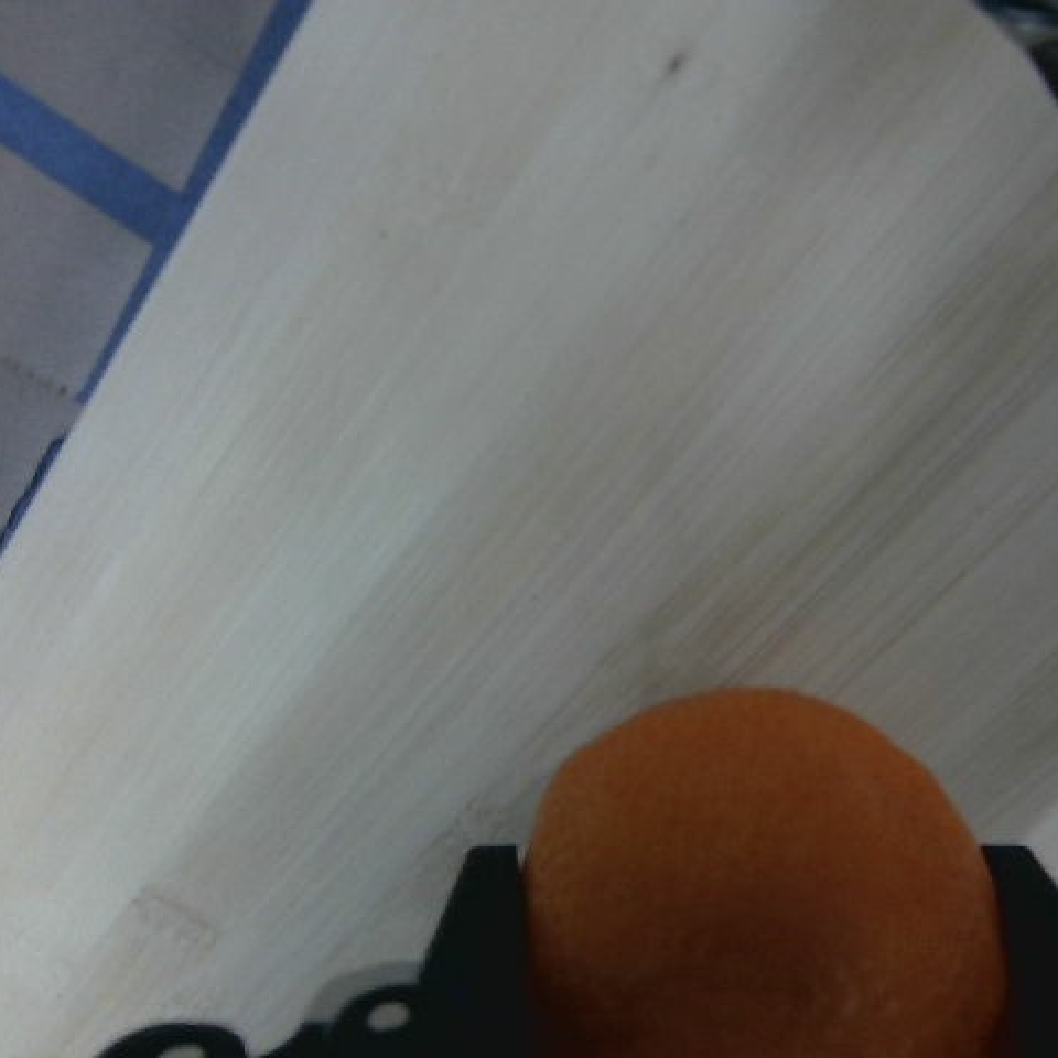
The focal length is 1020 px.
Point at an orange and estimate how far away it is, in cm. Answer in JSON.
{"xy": [757, 882], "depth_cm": 11.6}
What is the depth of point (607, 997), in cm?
11.2
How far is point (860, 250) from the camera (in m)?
0.149
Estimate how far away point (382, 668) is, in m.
0.181
